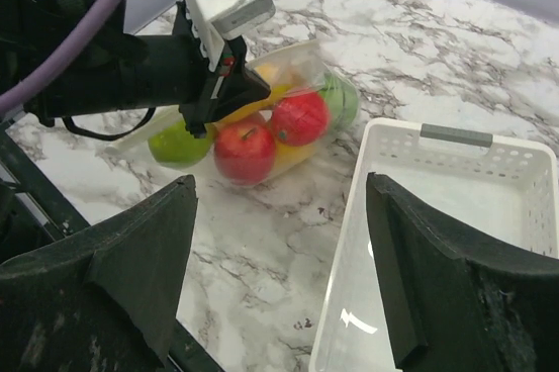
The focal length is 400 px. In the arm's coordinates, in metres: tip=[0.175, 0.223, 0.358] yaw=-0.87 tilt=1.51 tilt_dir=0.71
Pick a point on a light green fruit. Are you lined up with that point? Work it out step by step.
Light green fruit: at (179, 147)
Spot straight below the gripper: (328, 330)
Error right in the image ≈ -0.131 m
Error up in the image ≈ 0.150 m
Image right, in the arm's axes = (cos(yaw), sin(yaw)) = (cos(-0.87), sin(-0.87)) = (0.645, -0.764)
Image up, in the arm's axes = (-sin(yaw), cos(yaw)) = (0.764, 0.645)
Move = error right × image right + error up × image up = -0.131 × (0.645, -0.764) + 0.150 × (0.764, 0.645) = (0.030, 0.197) m
New position = tip + move = (0.175, 0.223) + (0.030, 0.197) = (0.205, 0.420) m
Length of the move = √(0.030² + 0.197²) = 0.199 m
Lined up (within 0.02 m)? 0.199 ≥ 0.02, so no
